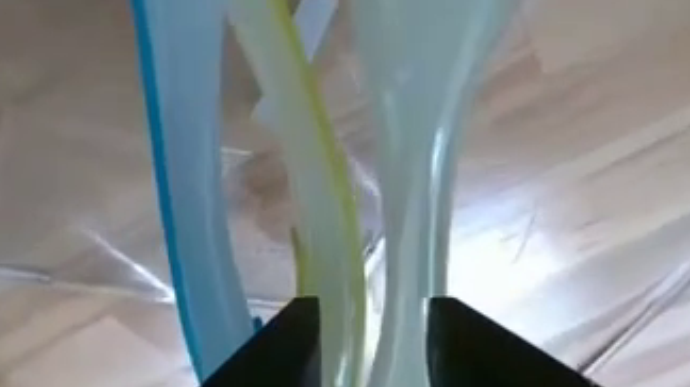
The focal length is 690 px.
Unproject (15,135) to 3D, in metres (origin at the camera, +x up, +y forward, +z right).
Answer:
(0.016, 0.184, -0.090)

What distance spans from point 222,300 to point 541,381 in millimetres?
79

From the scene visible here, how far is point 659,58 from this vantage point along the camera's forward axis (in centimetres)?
20.7

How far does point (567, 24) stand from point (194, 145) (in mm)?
118

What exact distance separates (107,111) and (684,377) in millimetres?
321

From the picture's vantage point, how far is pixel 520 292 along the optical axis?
282mm

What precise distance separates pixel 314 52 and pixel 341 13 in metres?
0.013

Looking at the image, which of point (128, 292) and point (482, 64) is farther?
point (128, 292)

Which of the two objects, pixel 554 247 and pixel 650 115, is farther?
pixel 554 247

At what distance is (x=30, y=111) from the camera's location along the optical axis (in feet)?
0.590

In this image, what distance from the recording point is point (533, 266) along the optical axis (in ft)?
0.890

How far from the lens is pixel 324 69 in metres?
0.185

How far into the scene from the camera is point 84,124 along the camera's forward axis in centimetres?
18.5

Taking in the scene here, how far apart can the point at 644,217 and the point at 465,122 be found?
0.094 metres

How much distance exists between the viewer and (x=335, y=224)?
0.161 metres

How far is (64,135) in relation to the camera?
187mm

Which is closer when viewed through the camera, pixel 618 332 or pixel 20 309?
pixel 20 309

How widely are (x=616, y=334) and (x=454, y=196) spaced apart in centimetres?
13.7

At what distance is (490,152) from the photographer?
0.223 metres

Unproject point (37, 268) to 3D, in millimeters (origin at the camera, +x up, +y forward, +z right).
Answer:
(-25, 221, -101)

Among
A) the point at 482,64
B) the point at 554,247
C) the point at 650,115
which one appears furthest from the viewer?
the point at 554,247

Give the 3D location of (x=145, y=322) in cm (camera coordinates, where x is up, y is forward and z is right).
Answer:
(-4.7, 25.0, -7.3)

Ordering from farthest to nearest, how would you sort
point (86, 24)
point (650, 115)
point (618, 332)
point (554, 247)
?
1. point (618, 332)
2. point (554, 247)
3. point (650, 115)
4. point (86, 24)
